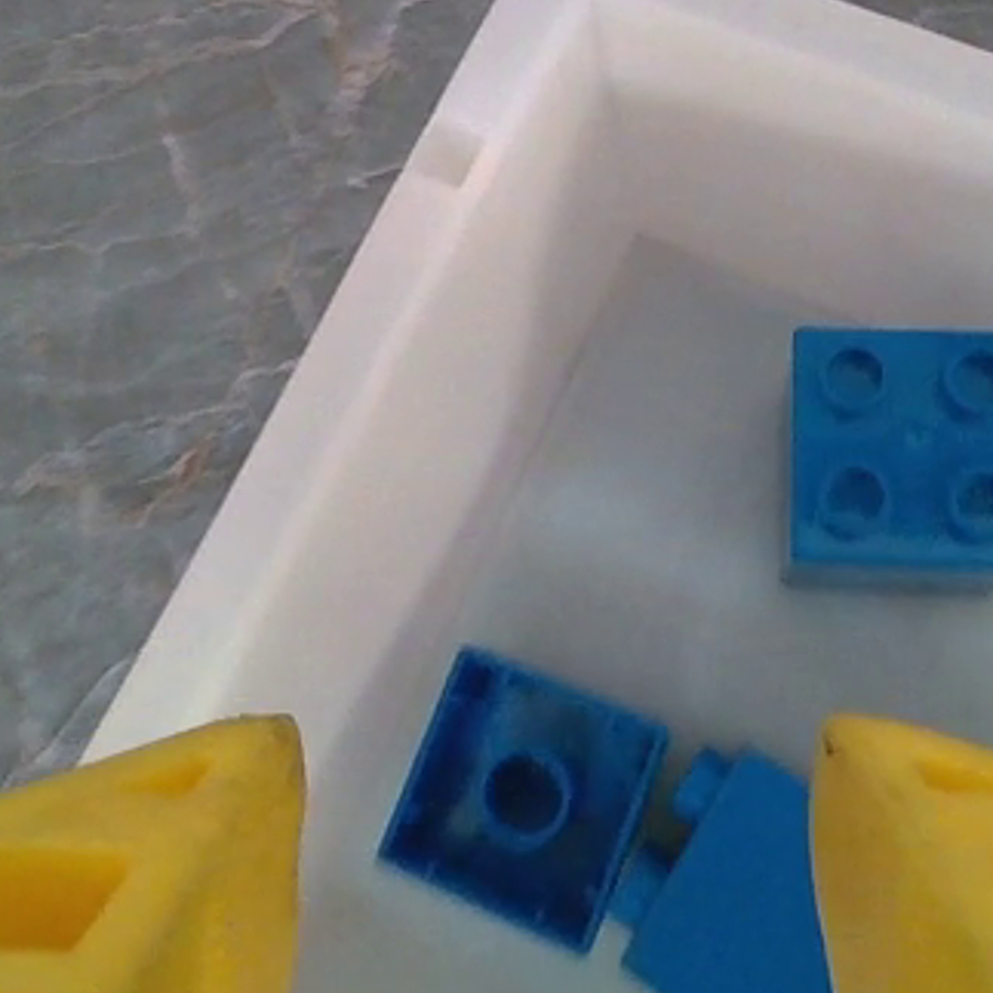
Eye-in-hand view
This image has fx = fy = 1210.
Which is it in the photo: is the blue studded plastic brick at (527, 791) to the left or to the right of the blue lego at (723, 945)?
Left.

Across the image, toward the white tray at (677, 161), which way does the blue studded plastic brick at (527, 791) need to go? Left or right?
Right.

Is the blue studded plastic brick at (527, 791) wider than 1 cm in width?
Yes.

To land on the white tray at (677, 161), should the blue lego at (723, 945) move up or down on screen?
Up.

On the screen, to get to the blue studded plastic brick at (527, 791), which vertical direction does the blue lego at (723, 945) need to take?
Up.

